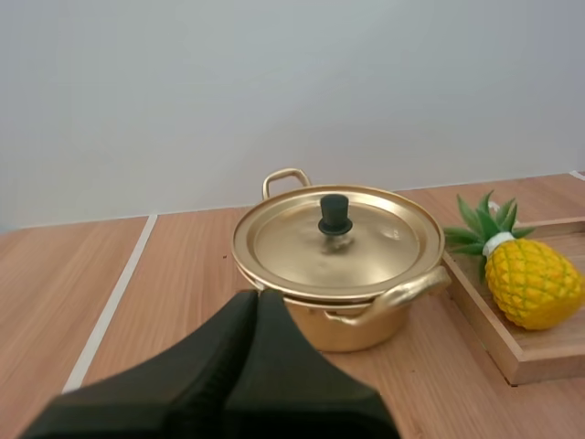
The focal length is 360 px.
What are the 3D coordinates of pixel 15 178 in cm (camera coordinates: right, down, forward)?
(-35.6, -4.5, 44.7)

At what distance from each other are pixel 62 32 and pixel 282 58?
236mm

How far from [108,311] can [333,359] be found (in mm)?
215

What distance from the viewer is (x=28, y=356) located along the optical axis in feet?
0.959

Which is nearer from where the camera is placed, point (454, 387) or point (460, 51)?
point (454, 387)

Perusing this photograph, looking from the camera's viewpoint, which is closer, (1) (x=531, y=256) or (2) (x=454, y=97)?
(1) (x=531, y=256)

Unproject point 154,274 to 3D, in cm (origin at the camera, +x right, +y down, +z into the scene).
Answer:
(-15.2, 6.5, 37.8)

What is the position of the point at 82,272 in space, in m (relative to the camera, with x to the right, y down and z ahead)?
(-0.236, 0.064, 0.391)

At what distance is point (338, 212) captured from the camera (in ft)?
0.905

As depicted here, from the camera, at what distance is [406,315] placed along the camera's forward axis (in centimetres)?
28.3

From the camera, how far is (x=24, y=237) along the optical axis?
46.2 cm

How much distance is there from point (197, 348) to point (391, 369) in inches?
8.75

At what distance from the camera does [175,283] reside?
14.31 inches

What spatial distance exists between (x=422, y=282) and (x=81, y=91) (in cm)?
41.9

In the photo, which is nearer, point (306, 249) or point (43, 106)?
point (306, 249)

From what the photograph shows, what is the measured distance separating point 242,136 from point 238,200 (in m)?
0.092

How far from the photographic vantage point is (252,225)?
12.24 inches

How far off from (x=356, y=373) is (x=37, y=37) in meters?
0.456

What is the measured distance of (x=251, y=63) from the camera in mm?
413

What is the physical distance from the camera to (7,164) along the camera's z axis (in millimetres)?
436

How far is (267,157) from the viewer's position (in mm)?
471
